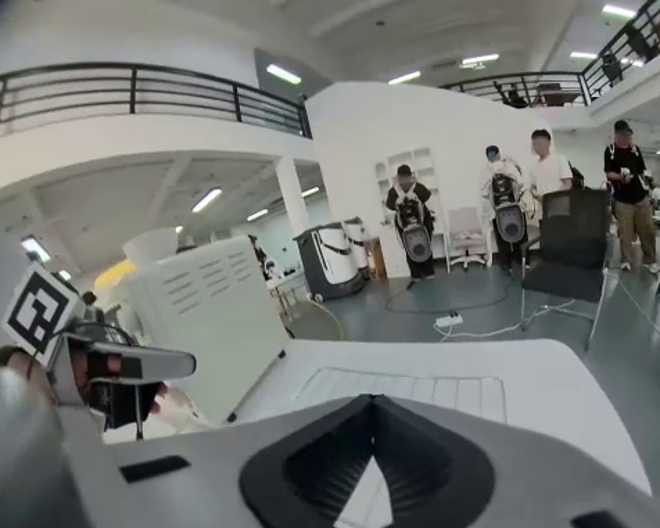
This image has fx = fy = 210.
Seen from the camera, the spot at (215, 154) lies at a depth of 8.5 ft.
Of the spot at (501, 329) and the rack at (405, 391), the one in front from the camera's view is the rack at (405, 391).
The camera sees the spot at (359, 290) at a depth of 10.6 ft.
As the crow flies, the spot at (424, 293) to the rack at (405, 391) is 7.7 ft.
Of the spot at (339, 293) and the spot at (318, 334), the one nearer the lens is the spot at (318, 334).
